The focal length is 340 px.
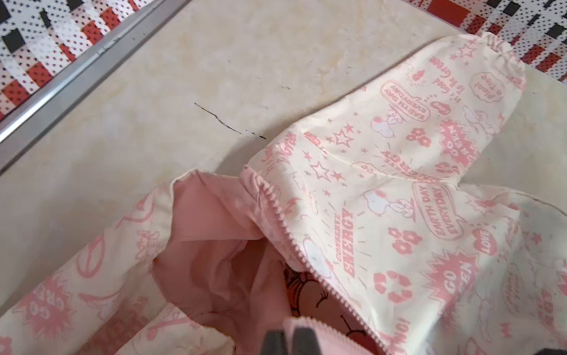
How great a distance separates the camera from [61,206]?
0.324 m

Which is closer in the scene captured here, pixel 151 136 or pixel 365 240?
pixel 365 240

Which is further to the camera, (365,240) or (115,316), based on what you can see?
(365,240)

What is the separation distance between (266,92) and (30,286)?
0.964 feet

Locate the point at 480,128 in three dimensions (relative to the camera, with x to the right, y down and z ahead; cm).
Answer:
(25.9, -6.2, 44.4)

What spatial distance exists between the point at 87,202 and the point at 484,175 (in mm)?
449

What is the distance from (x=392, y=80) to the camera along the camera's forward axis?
45.3 cm

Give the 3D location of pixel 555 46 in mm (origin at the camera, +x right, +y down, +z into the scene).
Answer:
(468, -211, 570)

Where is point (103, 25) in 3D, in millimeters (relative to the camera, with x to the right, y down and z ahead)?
(-232, -184, 431)

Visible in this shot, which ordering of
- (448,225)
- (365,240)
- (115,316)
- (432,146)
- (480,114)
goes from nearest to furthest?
(115,316)
(365,240)
(448,225)
(432,146)
(480,114)

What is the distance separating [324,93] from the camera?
436mm

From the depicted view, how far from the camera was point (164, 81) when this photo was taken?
0.401 meters

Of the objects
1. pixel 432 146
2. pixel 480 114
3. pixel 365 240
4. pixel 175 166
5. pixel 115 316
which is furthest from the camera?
pixel 480 114

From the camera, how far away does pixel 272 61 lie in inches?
17.46

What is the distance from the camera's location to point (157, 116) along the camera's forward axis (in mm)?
381

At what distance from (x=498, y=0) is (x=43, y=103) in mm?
687

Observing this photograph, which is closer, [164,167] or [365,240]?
[365,240]

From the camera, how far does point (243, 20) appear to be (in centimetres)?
46.5

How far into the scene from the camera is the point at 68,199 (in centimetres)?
32.7

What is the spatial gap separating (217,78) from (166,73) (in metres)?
0.061

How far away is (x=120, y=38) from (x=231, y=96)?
0.163 metres

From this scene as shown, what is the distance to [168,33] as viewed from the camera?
0.432 m

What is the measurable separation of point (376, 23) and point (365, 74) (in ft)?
0.341
